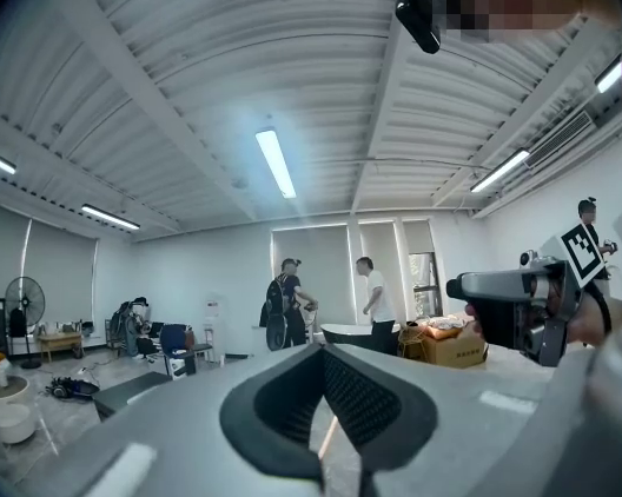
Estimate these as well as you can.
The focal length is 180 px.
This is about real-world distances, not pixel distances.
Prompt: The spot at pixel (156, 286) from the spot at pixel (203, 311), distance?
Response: around 4.8 feet

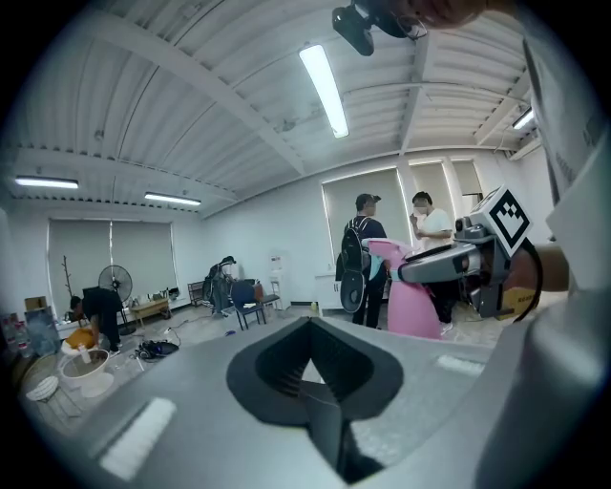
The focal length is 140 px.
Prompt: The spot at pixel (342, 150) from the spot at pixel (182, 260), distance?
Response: around 15.6 feet

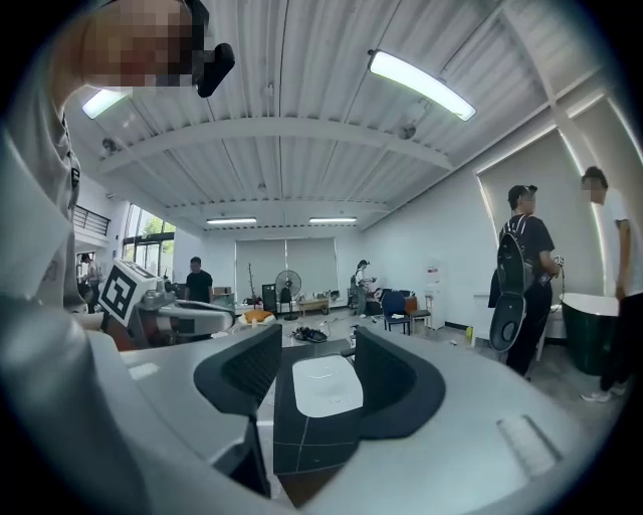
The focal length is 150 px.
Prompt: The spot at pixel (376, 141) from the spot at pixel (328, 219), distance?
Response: around 7.0 feet

